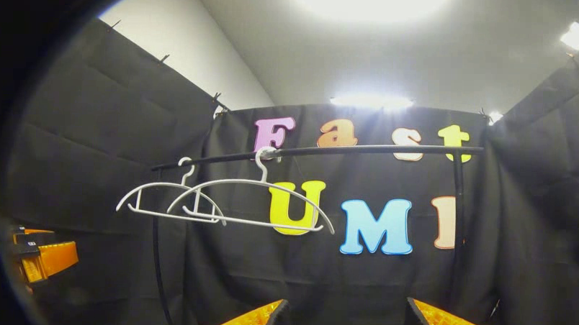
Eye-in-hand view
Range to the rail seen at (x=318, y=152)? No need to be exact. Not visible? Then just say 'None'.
47 cm.
